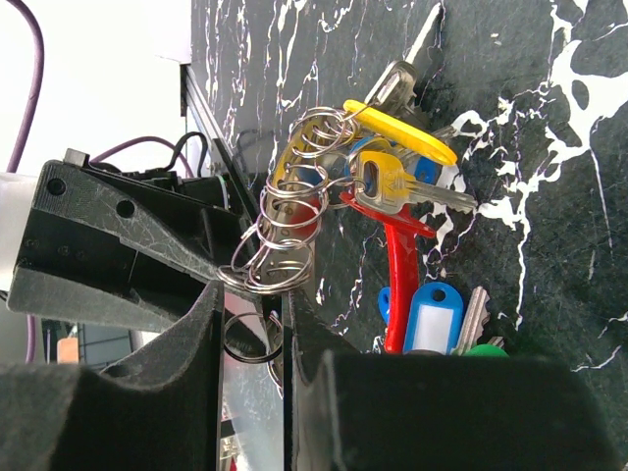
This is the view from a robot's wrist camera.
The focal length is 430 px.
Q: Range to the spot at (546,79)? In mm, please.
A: It's roughly 151 mm from the lens.
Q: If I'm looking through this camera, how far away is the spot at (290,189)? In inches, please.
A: The camera is 6.1 in from the spot at (290,189).
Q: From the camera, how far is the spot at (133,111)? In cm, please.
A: I'd say 71.8 cm.
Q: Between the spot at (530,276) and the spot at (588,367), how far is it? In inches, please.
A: roughly 1.4 in
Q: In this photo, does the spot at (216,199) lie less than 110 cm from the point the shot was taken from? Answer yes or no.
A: yes
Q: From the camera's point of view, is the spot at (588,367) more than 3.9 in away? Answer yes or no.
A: yes
